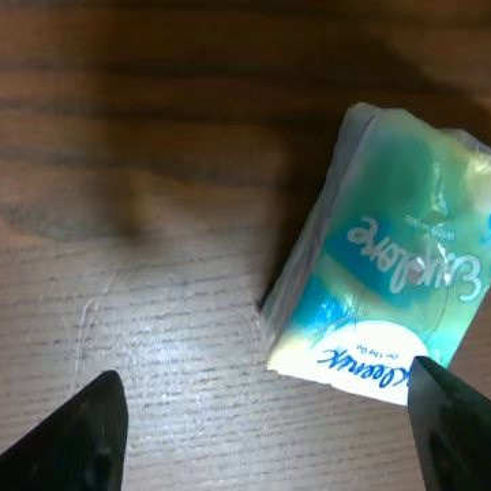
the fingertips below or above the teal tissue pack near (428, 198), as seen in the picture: below
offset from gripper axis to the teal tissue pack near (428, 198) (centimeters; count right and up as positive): 4, 4
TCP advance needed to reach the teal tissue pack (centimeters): 3
